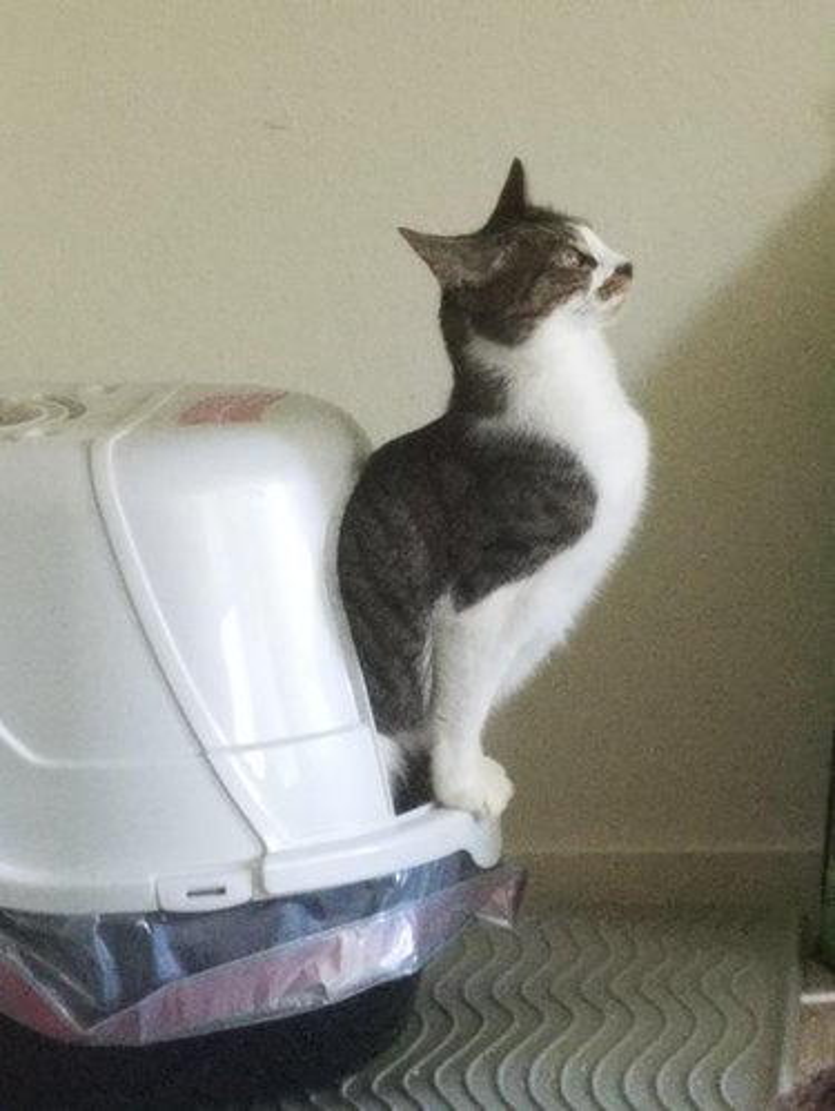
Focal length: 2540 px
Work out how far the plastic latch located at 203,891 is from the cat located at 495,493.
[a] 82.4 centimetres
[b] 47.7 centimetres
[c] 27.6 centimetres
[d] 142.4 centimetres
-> [c]
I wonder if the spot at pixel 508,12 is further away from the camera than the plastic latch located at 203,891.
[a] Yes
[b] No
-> [a]
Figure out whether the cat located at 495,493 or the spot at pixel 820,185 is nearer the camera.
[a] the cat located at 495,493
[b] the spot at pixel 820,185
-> [a]
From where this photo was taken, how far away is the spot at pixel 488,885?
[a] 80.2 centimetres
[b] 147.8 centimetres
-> [b]
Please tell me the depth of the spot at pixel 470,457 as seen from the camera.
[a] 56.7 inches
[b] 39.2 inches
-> [a]
